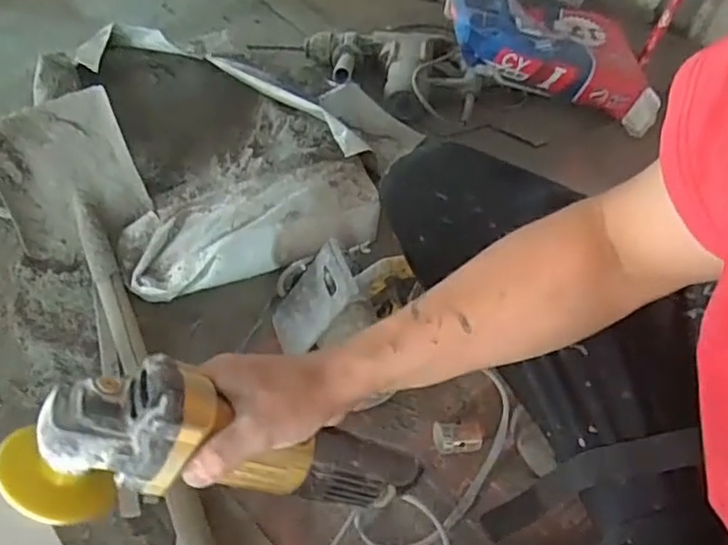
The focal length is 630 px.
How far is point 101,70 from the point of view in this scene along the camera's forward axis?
1.263 m

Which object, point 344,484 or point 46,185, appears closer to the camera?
point 344,484

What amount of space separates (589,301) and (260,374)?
0.226m

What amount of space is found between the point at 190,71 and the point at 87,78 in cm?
20.0

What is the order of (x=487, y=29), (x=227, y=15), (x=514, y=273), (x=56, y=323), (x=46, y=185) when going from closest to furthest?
(x=514, y=273), (x=56, y=323), (x=46, y=185), (x=487, y=29), (x=227, y=15)

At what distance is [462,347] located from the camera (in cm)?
43.2

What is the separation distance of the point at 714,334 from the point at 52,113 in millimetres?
1042

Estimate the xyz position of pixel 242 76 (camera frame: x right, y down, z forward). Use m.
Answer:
(-0.243, -0.390, 1.268)

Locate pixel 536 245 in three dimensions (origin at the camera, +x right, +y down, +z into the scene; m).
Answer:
(0.117, -0.018, 0.440)

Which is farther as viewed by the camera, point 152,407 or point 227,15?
point 227,15

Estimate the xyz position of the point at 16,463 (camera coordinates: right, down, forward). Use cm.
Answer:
(-21.5, 11.8, 37.5)

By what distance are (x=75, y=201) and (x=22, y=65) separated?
57.1cm

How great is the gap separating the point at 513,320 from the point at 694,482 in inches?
6.09

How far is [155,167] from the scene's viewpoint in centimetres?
113.3

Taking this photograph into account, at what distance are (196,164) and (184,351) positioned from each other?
0.398m

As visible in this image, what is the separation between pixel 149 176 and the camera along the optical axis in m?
1.105

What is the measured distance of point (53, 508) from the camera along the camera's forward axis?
371mm

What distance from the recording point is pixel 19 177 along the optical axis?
3.309ft

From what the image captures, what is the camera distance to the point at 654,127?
1.317 meters

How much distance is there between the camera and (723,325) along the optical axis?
0.321 metres

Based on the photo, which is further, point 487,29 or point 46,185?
point 487,29

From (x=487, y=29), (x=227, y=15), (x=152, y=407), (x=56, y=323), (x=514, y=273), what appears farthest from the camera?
(x=227, y=15)

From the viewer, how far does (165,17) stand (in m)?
1.586
